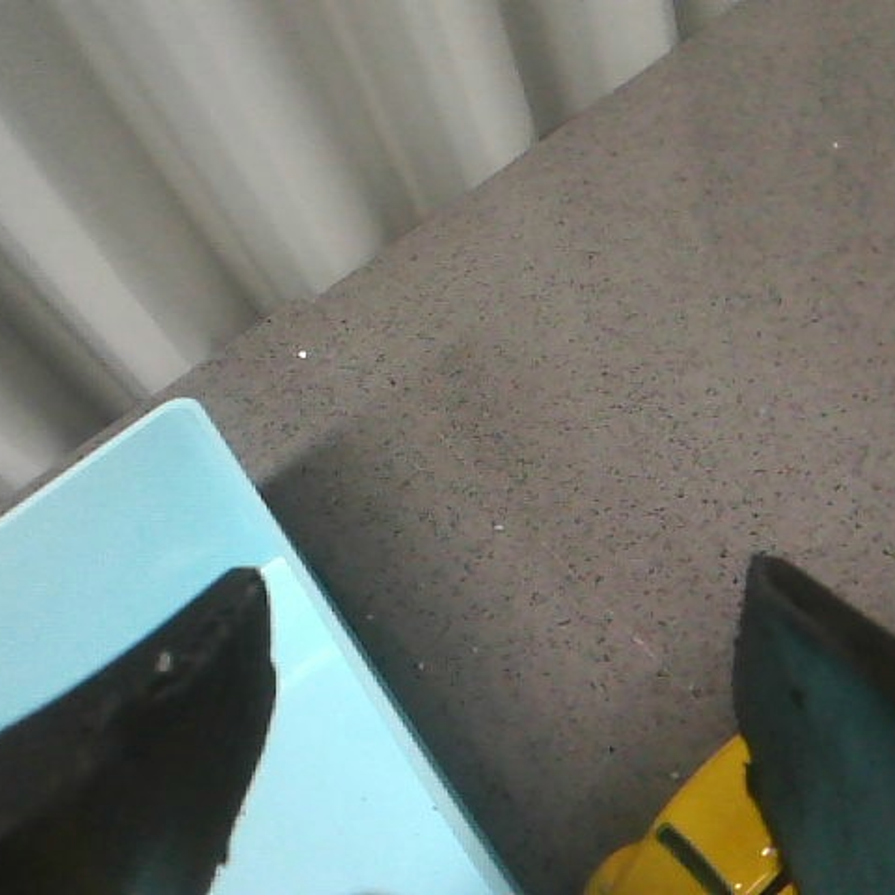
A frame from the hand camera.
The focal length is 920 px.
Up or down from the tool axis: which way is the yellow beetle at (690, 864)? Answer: You'd move down.
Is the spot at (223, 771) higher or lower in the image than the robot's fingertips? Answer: In the image, the spot at (223, 771) appears lower than the robot's fingertips.
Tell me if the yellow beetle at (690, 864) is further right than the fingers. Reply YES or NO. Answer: YES.
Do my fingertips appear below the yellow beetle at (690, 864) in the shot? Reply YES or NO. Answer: NO.
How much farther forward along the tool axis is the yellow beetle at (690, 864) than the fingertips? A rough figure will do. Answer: Looks like 10cm.
